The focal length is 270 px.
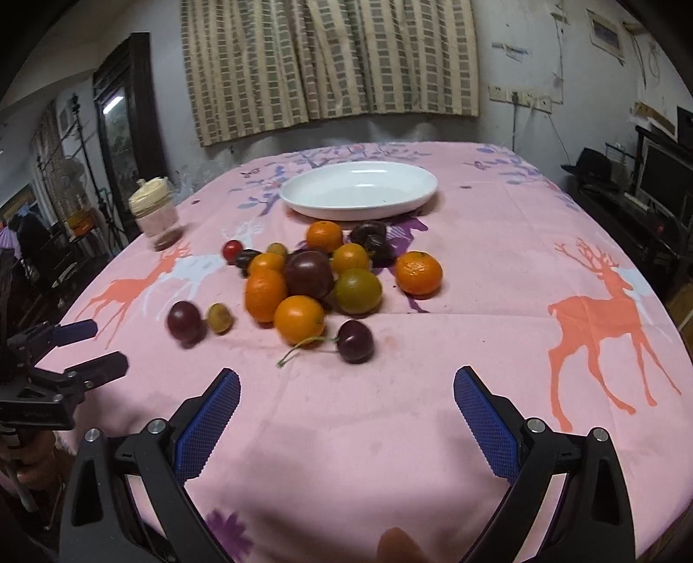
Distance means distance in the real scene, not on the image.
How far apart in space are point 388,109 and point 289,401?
1183mm

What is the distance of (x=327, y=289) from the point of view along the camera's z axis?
8.33 inches

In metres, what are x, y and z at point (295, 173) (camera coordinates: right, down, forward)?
(-0.130, -0.300, 0.599)

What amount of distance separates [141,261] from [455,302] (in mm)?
501

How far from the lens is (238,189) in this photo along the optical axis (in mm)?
577

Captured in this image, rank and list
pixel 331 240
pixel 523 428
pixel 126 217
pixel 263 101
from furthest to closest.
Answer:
pixel 126 217, pixel 263 101, pixel 331 240, pixel 523 428

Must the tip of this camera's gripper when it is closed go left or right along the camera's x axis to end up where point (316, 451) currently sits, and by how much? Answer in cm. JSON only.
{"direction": "left", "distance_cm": 1.9}

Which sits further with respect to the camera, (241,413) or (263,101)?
(263,101)

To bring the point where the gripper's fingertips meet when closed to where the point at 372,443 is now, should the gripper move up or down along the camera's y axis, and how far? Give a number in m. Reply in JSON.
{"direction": "down", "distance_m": 0.048}

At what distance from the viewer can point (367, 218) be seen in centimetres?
33.3

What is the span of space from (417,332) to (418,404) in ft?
0.203

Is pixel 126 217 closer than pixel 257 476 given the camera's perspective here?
No

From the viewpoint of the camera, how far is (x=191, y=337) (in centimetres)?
21.1

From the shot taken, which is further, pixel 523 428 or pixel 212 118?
pixel 212 118

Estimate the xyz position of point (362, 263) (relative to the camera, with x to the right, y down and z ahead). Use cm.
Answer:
(1.3, -2.9, 24.3)

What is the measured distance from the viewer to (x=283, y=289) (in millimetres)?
213

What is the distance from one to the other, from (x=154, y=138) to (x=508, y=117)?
1986mm

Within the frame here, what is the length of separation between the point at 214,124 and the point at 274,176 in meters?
0.958

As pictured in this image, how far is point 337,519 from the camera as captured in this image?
3.88 inches

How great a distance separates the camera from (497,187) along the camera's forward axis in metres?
0.406

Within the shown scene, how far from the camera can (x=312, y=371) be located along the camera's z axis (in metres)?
0.183

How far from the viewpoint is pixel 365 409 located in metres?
0.155

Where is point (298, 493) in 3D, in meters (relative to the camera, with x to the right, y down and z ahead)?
(-0.026, 0.105, 0.110)

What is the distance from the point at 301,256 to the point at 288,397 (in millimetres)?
110

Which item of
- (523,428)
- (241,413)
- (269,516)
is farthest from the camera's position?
(241,413)

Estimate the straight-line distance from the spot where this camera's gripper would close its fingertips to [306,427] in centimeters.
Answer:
5.5

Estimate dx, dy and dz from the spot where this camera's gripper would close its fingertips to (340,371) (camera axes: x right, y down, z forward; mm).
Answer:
(-6, 17, 52)
